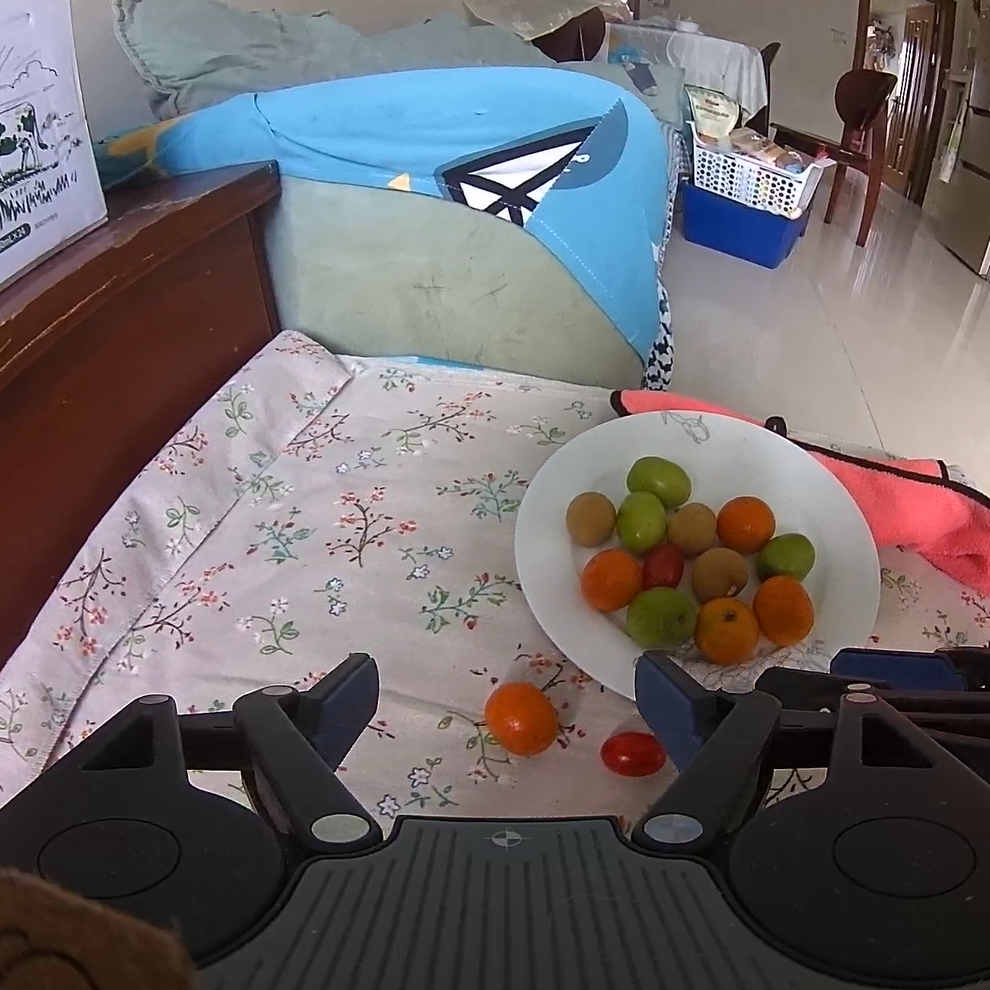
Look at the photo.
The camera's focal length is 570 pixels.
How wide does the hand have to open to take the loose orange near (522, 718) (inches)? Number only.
1.2
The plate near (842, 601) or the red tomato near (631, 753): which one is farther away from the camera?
plate
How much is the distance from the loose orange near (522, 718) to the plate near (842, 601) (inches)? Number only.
7.2
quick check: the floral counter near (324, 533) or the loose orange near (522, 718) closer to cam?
loose orange
